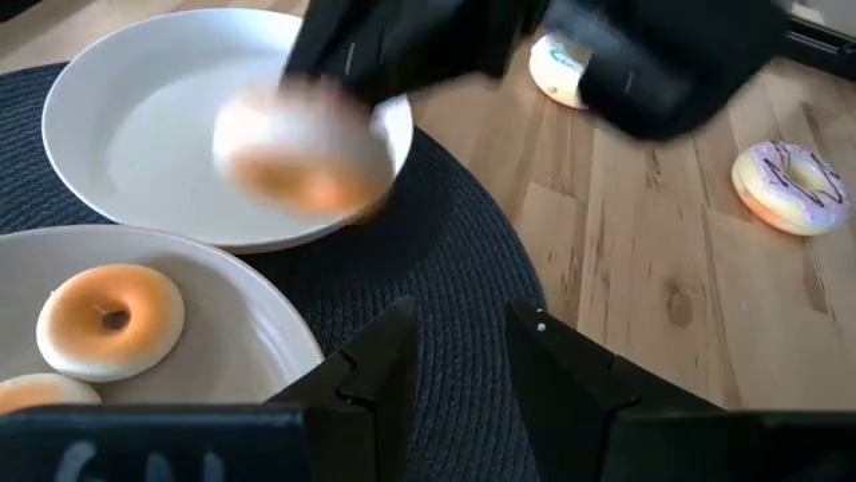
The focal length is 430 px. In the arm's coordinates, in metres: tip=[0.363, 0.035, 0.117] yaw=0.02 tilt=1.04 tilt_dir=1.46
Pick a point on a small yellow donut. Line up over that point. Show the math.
Small yellow donut: pixel (40, 388)
Spot straight below the gripper: (404, 439)
Offset right in the picture ≈ -0.136 m
Offset up in the picture ≈ 0.004 m
Picture right, in the arm's axes = (cos(yaw), sin(yaw)) = (cos(0.02), sin(0.02)) = (1.000, 0.020)
Picture up, in the arm's axes = (-sin(yaw), cos(yaw)) = (-0.020, 1.000)
Move = offset right × picture right + offset up × picture up = -0.136 × (1.000, 0.020) + 0.004 × (-0.020, 1.000) = (-0.136, 0.001) m
Target = tip + move = (0.363, 0.035) + (-0.136, 0.001) = (0.227, 0.036) m
Distance to move = √((-0.136)² + 0.001²) = 0.136 m
Lined up already (within 0.02 m)? 0.136 ≥ 0.02, so no
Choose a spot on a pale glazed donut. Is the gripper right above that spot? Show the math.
Pale glazed donut: pixel (111, 316)
Spot straight below the gripper: (404, 439)
Offset right in the picture ≈ -0.126 m
Offset up in the picture ≈ 0.034 m
Picture right, in the arm's axes = (cos(yaw), sin(yaw)) = (cos(0.02), sin(0.02)) = (1.000, 0.020)
Picture up, in the arm's axes = (-sin(yaw), cos(yaw)) = (-0.020, 1.000)
Move = offset right × picture right + offset up × picture up = -0.126 × (1.000, 0.020) + 0.034 × (-0.020, 1.000) = (-0.127, 0.031) m
Target = tip + move = (0.363, 0.035) + (-0.127, 0.031) = (0.236, 0.066) m
Distance to move = √((-0.127)² + 0.031²) = 0.131 m
Lined up (within 0.02 m)? 0.131 ≥ 0.02, so no
